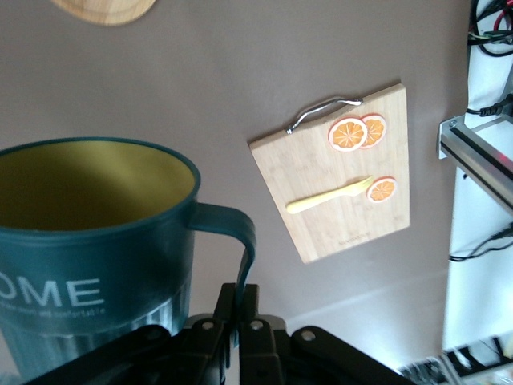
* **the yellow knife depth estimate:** 54 centimeters
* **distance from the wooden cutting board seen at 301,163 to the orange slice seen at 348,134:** 8 centimeters
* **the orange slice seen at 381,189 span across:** 6 centimeters
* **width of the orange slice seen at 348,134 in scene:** 6 centimeters
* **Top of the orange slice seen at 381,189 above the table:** 2 centimeters
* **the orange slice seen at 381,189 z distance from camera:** 56 centimeters
